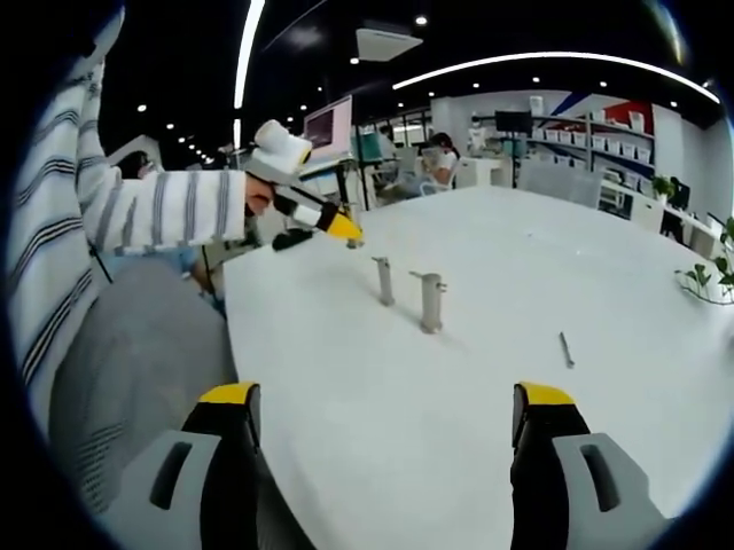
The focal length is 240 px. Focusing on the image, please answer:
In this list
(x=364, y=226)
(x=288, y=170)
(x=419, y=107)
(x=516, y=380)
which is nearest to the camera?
(x=516, y=380)

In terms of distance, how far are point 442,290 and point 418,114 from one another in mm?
6462

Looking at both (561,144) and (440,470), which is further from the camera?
(561,144)

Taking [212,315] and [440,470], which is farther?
[212,315]

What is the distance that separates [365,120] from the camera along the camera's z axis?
1.764 metres

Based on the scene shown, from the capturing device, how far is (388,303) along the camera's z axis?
0.307 meters

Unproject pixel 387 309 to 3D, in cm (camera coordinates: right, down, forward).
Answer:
(0.9, 3.9, 30.0)

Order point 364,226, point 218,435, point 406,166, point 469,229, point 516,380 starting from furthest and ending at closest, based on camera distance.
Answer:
point 406,166 → point 364,226 → point 469,229 → point 516,380 → point 218,435

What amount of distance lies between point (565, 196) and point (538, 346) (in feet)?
3.203

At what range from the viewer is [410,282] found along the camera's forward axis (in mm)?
351

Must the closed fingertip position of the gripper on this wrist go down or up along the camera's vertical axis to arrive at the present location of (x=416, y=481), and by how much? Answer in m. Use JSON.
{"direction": "down", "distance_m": 0.077}

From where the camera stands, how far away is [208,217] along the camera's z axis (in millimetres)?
237

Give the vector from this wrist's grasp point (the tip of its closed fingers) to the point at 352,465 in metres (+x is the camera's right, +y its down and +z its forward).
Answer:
(-0.024, 0.074, 0.011)

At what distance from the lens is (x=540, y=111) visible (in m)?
3.313

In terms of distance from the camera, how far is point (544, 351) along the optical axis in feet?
0.657

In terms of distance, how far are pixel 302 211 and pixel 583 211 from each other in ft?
3.056

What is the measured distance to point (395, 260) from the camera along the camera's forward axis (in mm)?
419

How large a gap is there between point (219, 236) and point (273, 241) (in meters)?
0.300

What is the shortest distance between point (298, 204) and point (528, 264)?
1.196 ft

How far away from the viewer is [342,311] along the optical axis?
1.015 feet

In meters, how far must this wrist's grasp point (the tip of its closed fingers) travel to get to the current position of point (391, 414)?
0.070

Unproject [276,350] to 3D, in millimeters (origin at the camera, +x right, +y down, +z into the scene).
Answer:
(-119, 82, 254)

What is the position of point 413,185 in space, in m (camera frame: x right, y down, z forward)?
(0.333, -0.940, 2.285)

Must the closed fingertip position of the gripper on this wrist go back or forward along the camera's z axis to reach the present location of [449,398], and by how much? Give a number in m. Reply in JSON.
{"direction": "forward", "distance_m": 0.056}

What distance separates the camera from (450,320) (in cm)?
26.9

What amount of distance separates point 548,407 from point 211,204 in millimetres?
352

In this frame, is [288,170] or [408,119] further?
[408,119]
